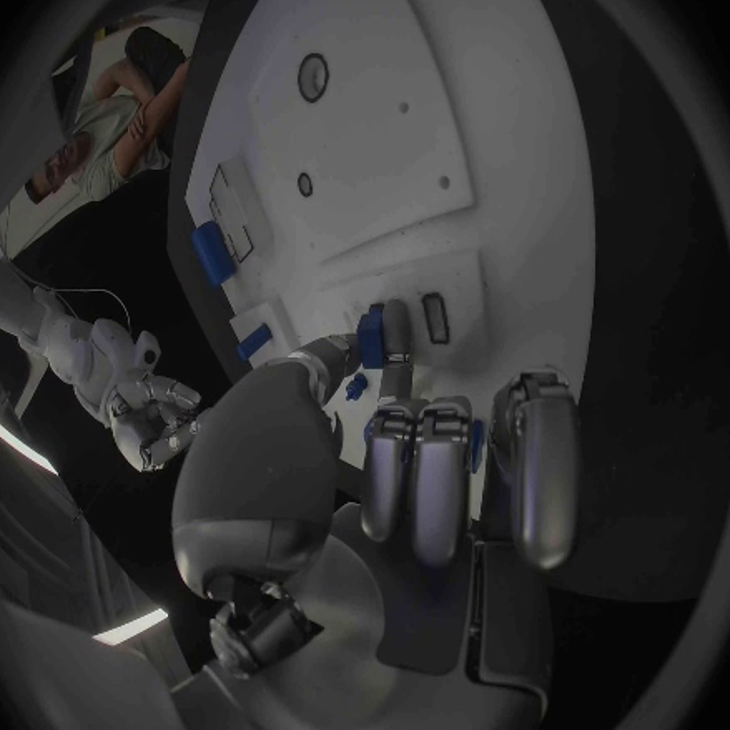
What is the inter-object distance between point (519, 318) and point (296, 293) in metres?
0.170

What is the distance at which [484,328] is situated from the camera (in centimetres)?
10.3

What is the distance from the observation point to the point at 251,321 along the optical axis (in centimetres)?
25.0

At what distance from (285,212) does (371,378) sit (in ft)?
0.419

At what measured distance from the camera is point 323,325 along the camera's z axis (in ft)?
0.627

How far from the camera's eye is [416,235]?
10.9 centimetres

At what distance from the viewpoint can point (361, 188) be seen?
103 mm

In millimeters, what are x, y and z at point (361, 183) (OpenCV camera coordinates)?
(-1, -74, 102)

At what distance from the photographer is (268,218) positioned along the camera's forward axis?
16.5 centimetres

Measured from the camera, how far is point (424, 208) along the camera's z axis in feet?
0.301

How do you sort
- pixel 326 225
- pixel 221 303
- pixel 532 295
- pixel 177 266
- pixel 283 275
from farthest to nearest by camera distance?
pixel 177 266 → pixel 221 303 → pixel 283 275 → pixel 326 225 → pixel 532 295

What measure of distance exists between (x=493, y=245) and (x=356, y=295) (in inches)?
3.29

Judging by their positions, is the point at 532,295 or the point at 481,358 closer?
the point at 532,295

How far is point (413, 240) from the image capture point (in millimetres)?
111

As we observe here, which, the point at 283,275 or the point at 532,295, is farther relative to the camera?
the point at 283,275

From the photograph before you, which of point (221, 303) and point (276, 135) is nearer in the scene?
point (276, 135)

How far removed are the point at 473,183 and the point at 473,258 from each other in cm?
2.7

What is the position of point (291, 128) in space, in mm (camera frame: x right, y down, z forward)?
(-42, -113, 103)

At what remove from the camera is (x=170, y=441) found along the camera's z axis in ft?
0.707

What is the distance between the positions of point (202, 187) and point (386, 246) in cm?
25.6

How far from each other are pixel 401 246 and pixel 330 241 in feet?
0.150

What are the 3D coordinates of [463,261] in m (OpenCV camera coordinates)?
(0.045, -0.038, 0.093)

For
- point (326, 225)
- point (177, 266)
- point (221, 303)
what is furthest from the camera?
point (177, 266)
